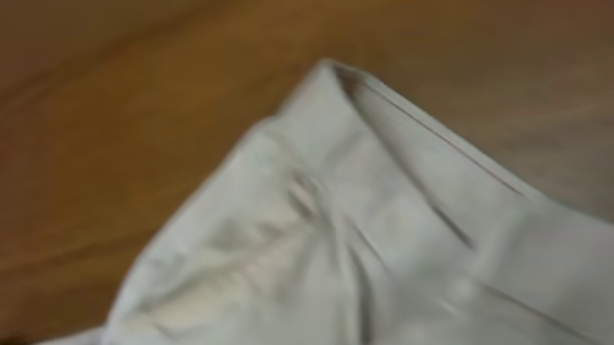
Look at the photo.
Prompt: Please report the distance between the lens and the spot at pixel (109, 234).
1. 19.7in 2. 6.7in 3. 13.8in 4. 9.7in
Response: 3. 13.8in

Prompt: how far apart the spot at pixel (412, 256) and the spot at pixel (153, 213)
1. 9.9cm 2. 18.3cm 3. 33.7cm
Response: 2. 18.3cm

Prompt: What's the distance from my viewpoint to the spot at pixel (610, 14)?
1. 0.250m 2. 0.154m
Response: 1. 0.250m

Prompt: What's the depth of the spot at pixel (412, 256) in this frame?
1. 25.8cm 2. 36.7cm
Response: 1. 25.8cm

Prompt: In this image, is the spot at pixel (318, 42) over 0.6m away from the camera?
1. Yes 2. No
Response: 2. No

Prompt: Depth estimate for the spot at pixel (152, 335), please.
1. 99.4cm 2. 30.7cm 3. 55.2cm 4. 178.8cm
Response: 2. 30.7cm

